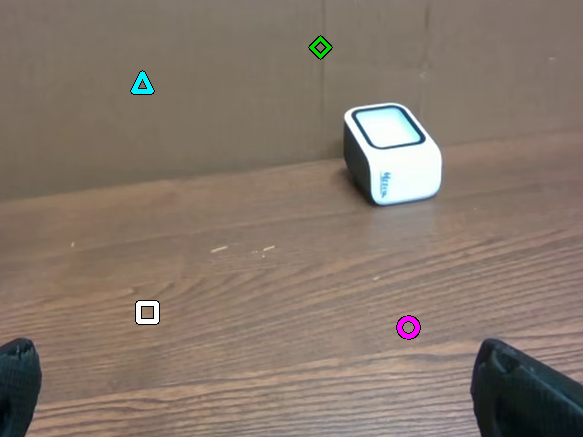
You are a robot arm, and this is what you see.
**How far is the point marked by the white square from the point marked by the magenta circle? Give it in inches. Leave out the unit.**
8.8

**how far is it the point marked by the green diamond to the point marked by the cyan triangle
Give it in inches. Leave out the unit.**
10.0

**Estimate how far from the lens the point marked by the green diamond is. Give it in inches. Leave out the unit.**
22.7

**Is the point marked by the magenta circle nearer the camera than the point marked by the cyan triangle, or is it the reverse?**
point marked by the magenta circle

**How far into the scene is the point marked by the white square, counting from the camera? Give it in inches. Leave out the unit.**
14.2

